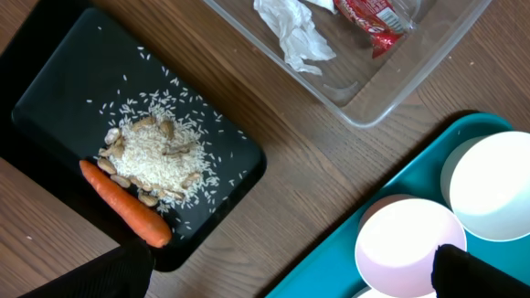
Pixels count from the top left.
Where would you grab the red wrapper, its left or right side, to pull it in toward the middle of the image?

left

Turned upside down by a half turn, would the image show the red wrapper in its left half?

yes

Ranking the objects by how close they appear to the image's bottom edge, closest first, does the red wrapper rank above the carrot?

no

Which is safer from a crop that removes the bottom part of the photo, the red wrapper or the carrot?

the red wrapper

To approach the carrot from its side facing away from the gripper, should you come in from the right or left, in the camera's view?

left

